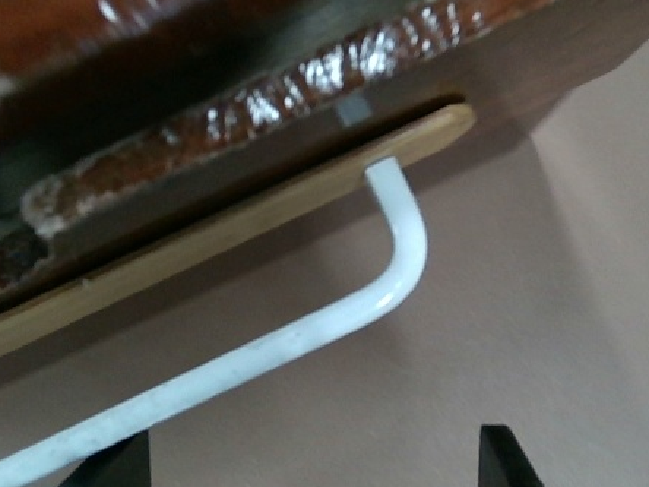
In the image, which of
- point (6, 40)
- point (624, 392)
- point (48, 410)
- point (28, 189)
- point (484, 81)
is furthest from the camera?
point (48, 410)

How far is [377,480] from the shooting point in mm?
262

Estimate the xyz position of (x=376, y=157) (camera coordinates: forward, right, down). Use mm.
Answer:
(132, 12, -20)

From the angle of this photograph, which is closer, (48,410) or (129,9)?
(129,9)

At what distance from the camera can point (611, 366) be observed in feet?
0.856

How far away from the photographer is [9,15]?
0.237 feet

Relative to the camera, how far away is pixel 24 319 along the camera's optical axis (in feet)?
0.451

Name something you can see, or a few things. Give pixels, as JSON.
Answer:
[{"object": "handle bar", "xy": [314, 329]}]

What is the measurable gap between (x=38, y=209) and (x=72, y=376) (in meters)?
0.207

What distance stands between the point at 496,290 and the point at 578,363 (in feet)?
0.167

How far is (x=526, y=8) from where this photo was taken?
96mm

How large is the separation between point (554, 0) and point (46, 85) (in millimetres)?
82

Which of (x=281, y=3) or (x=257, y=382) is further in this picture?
(x=257, y=382)

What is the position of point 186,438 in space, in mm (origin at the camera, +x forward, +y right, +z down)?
(272, -65, 92)

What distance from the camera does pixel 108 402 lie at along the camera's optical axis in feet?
0.909

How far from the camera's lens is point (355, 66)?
96 mm

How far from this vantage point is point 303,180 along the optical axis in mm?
132

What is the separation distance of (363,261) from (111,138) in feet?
0.633
